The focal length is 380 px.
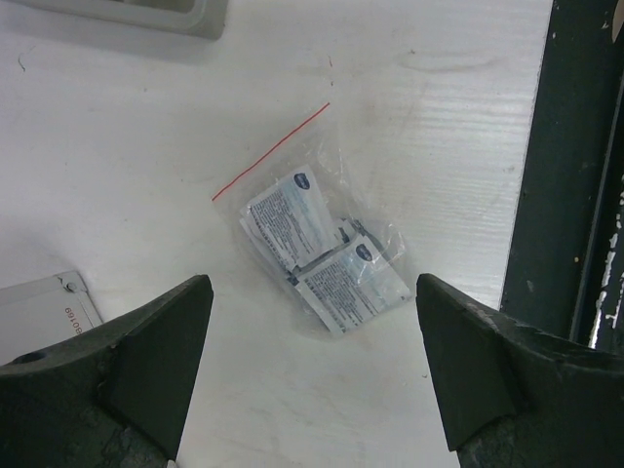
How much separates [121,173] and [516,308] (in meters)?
0.245

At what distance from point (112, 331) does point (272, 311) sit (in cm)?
14.0

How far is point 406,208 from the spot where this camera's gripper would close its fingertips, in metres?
0.085

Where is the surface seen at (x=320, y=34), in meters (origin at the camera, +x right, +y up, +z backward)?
(0.001, 0.109, -0.207)

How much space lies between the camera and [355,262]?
0.646ft

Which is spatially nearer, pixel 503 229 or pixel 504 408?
pixel 504 408

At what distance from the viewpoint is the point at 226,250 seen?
8.99 inches

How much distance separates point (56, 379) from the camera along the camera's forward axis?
61mm

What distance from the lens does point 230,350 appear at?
235 millimetres

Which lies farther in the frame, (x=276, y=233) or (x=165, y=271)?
(x=165, y=271)

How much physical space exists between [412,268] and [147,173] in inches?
6.62

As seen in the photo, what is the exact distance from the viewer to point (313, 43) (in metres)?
0.208

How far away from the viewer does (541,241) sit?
0.201 metres

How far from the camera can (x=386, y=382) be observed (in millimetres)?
221

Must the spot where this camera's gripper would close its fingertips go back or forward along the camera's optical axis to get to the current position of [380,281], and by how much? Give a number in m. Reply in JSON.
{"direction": "forward", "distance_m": 0.052}

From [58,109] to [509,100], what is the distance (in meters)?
0.266

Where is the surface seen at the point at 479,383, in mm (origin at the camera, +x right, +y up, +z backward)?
(39, -36, -91)

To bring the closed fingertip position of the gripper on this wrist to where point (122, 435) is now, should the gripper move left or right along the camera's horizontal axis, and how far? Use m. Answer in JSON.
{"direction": "left", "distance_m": 0.039}

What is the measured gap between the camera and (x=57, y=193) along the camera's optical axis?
9.62 inches

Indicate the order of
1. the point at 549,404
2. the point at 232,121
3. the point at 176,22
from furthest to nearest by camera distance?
the point at 232,121
the point at 176,22
the point at 549,404

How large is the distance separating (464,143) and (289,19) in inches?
4.62

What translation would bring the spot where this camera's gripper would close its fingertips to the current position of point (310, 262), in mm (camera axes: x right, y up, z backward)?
(-2, 4, -52)

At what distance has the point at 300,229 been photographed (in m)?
0.204

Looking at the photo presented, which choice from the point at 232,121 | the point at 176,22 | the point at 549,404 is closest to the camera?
the point at 549,404

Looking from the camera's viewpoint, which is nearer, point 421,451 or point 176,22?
point 176,22

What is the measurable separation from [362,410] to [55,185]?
24.0cm

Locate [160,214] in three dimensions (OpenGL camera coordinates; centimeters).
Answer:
(-9.7, 1.2, -23.3)
